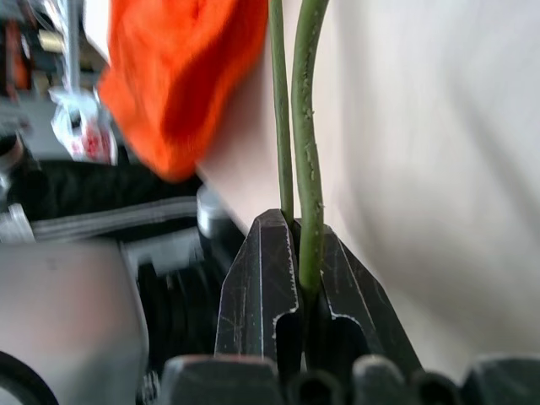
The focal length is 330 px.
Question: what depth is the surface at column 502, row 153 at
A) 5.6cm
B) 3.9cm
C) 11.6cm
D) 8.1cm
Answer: D

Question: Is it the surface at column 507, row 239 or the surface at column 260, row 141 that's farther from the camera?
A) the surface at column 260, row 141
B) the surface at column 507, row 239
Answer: A

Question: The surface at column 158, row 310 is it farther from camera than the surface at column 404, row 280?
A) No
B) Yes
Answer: B

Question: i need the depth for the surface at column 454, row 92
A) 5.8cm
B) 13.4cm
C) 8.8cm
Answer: C

